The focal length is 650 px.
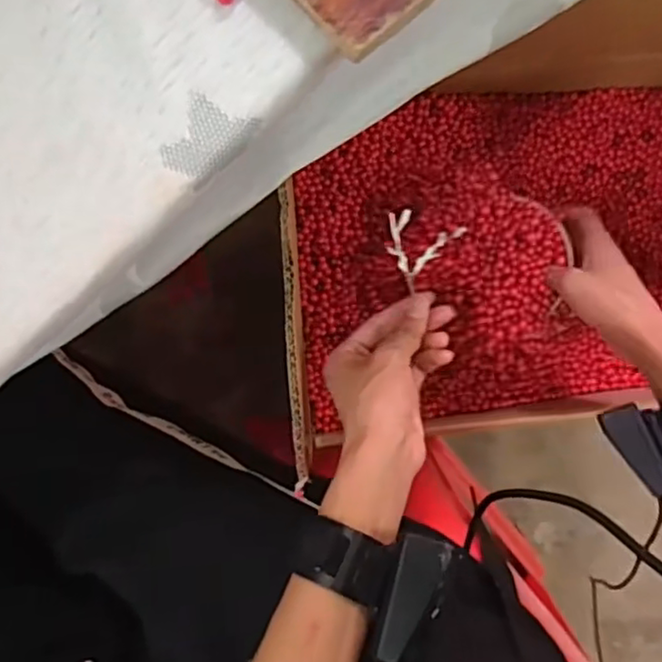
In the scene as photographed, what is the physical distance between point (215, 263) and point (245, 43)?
0.69 m

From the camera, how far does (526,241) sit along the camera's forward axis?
0.51 meters

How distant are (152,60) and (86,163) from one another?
0.158ft

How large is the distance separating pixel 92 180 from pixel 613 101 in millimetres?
574

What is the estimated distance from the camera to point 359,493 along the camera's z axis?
37.8 centimetres

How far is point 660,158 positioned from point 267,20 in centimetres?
54.4

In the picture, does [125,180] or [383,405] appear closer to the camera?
[125,180]

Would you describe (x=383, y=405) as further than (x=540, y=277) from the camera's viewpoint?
No

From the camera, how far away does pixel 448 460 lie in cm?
80.6

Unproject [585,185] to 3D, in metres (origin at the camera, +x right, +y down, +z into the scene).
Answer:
(0.264, -0.151, 0.672)

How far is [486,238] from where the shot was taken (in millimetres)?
520

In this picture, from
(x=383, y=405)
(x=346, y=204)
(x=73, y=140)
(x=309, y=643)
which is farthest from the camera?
(x=346, y=204)

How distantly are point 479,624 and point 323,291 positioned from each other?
0.30m

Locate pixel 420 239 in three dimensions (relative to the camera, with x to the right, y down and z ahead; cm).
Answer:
(7.6, -7.7, 54.8)

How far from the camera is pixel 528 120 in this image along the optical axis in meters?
0.65

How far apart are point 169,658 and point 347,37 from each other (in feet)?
1.33

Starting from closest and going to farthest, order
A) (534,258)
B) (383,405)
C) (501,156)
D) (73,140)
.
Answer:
(73,140), (383,405), (534,258), (501,156)

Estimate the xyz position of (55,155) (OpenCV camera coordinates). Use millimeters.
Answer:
(-108, -69, 254)

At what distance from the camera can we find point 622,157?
66.2 centimetres

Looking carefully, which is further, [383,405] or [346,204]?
[346,204]

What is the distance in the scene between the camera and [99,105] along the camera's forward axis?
255 mm

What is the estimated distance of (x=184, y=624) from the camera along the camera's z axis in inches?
17.71

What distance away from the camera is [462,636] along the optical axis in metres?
0.38
